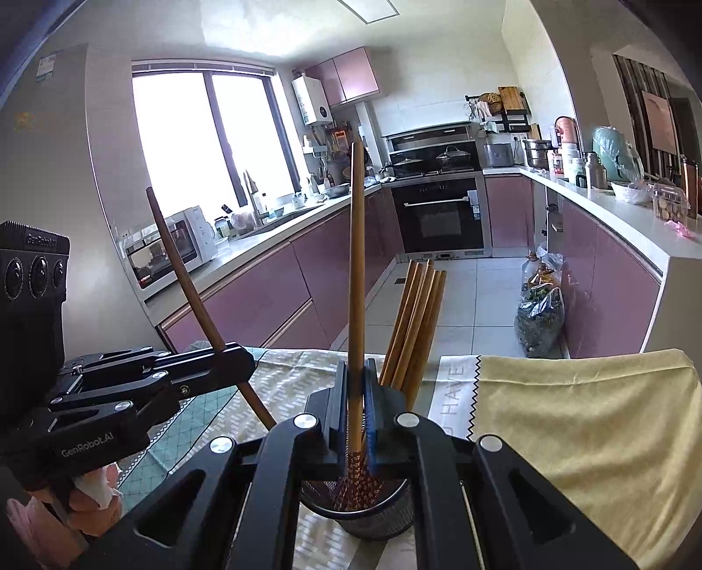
depth reading for the surface at (244,474) (cm) = 6.4
depth reading for the surface at (523,306) (cm) = 113.2
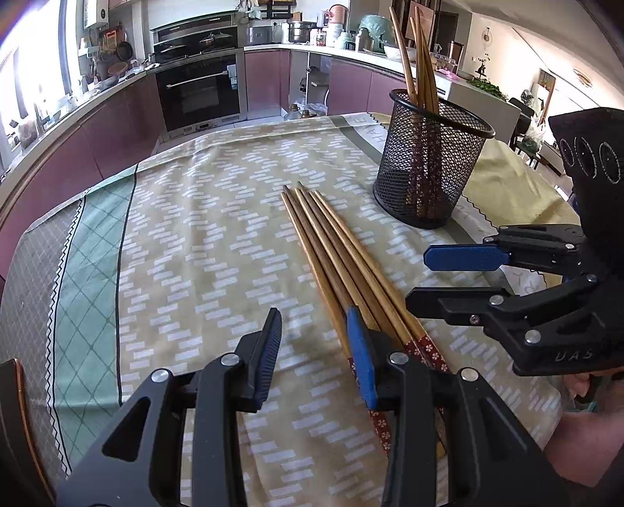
depth reading for the surface at (130,285) (cm) = 13.9
depth reading for the loose chopsticks @ (332,250) (cm) = 16.5
